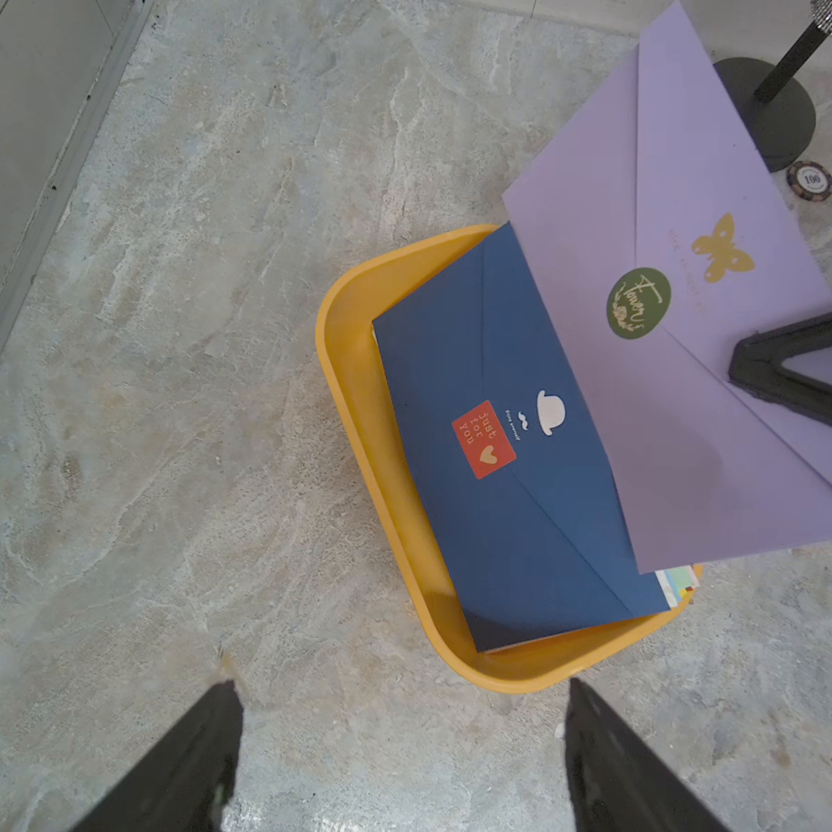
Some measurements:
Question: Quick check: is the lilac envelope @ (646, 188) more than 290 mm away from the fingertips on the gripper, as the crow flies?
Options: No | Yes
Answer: No

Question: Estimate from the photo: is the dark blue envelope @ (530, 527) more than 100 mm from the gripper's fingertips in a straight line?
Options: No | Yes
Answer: Yes

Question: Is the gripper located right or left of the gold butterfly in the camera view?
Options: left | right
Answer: left

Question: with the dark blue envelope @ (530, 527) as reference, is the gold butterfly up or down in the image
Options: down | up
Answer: up

